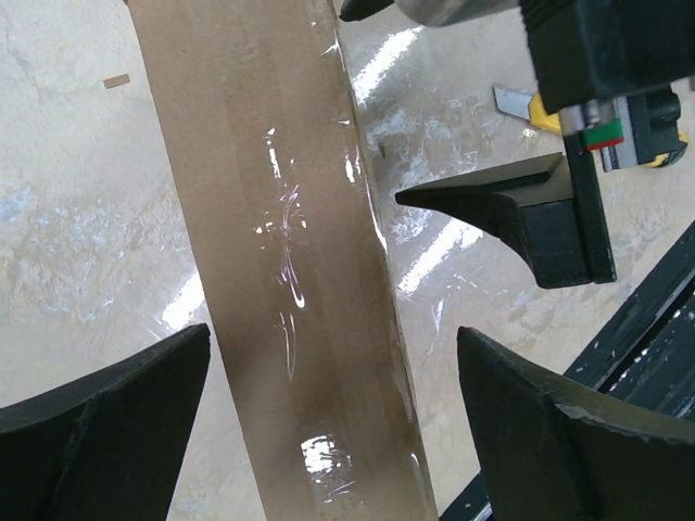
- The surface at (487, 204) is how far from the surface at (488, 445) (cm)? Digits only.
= 7.6
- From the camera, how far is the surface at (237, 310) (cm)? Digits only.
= 13.9
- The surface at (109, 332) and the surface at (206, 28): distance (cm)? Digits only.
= 26.9
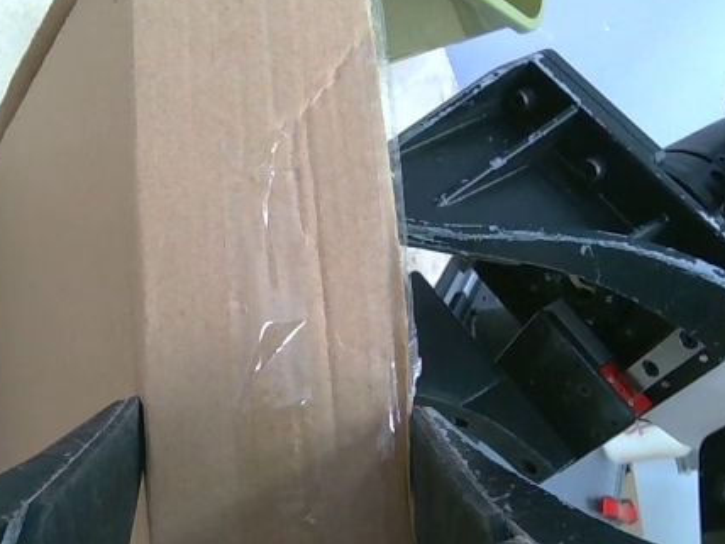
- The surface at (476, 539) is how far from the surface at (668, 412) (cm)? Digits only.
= 18.1
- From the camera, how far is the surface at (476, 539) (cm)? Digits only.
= 8.9
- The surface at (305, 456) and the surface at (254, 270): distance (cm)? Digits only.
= 4.0
